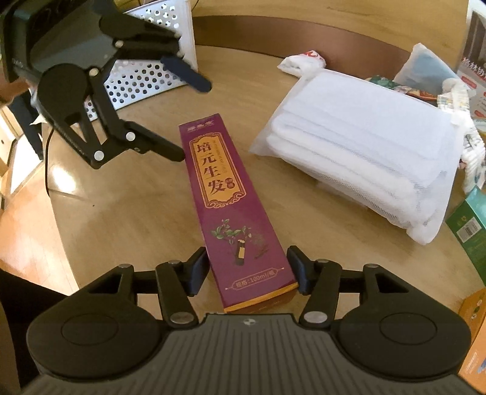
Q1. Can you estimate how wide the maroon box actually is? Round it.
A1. 4 cm

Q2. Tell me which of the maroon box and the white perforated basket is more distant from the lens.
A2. the white perforated basket

